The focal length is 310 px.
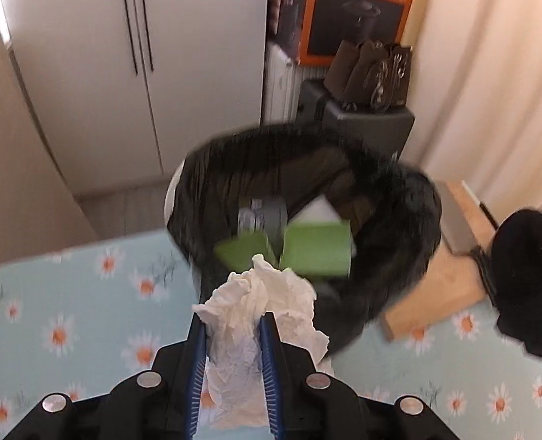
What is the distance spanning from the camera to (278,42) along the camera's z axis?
1.10 m

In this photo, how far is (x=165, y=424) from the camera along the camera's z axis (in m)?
0.06

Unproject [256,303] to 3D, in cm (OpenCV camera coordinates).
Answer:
(-0.5, 3.4, 12.2)

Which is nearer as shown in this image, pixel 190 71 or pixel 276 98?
pixel 190 71

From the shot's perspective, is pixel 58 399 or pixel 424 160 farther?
pixel 424 160

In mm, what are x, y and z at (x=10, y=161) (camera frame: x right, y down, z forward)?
(-596, -153, 531)

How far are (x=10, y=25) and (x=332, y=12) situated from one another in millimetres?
1137

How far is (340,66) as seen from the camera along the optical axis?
36.14 inches

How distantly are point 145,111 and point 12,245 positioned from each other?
880 mm

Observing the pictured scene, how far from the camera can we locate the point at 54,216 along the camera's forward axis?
0.75 m

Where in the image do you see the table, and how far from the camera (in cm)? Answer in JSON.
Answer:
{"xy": [40, 300], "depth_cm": 35.7}

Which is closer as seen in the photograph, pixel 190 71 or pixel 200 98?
pixel 190 71

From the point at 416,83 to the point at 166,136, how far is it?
1.08 meters

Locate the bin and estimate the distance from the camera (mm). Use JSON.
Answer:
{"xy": [308, 220], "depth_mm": 406}

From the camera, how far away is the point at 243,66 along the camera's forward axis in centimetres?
120.8

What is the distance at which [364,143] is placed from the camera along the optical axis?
355mm

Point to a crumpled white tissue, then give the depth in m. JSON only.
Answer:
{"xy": [258, 305], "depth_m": 0.122}

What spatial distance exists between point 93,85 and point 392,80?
3.606ft

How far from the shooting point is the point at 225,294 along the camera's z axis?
0.12 m

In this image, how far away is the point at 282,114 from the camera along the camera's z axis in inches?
50.37
